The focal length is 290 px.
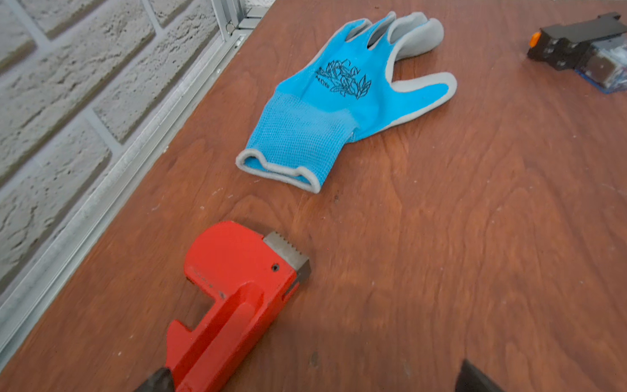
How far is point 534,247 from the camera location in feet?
0.515

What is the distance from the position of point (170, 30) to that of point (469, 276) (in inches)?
15.15

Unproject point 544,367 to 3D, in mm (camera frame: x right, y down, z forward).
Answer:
(105, 73, 123)

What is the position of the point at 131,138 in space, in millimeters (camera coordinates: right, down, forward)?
(-189, -55, 304)

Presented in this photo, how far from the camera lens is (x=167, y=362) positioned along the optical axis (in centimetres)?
12.1

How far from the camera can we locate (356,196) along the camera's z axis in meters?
0.190

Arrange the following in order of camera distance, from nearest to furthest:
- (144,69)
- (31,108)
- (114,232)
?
1. (114,232)
2. (31,108)
3. (144,69)

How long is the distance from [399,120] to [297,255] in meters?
0.128

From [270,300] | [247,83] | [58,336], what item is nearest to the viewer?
[270,300]

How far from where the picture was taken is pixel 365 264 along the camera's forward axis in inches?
6.36

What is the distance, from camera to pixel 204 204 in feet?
0.660

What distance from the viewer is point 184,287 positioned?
166mm

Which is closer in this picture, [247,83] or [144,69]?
[247,83]

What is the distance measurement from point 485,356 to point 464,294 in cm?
2.8

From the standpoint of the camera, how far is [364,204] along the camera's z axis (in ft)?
0.610

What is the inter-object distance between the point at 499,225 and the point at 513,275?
0.030 metres

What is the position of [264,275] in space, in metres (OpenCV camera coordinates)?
(-0.024, 0.038, 0.142)

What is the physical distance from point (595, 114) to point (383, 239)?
192 millimetres

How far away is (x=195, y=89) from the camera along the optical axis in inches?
13.15

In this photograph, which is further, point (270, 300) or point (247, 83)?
point (247, 83)

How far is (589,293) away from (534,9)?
309mm

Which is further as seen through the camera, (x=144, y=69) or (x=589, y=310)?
(x=144, y=69)

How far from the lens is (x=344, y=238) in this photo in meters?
0.172
